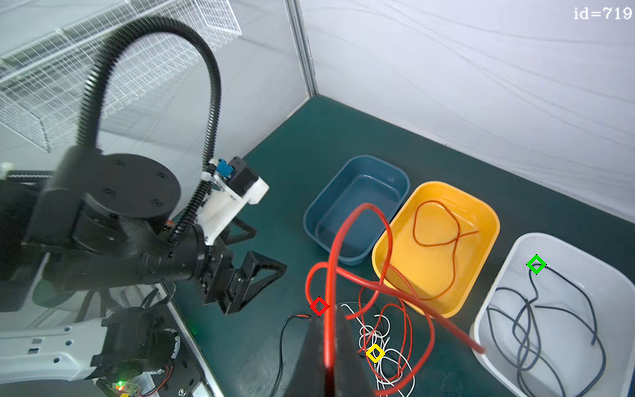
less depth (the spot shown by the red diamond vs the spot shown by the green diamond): the spot shown by the red diamond
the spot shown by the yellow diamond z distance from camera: 15.5 inches
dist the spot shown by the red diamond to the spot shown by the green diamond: 20.5 inches
